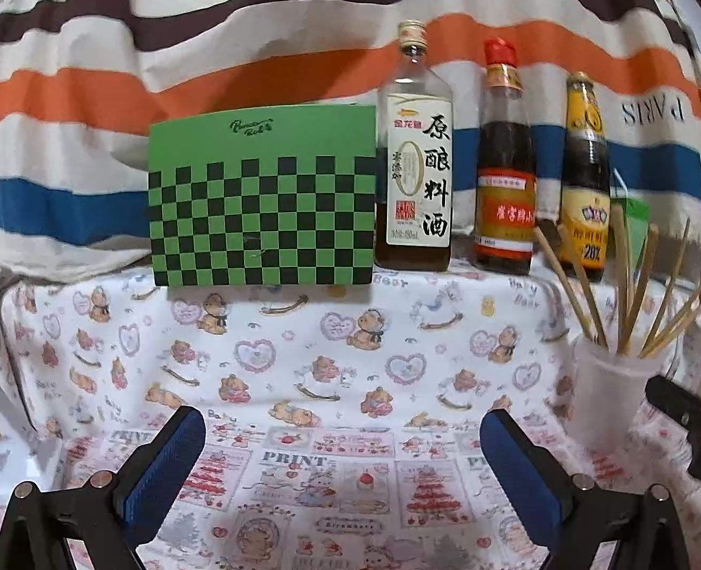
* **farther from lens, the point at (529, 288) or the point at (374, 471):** The point at (529, 288)
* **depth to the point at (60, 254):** 24.0 cm
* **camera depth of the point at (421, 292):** 26.5 cm
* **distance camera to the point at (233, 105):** 28.7 cm
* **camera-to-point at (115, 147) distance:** 24.8 cm
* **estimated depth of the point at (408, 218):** 28.1 cm
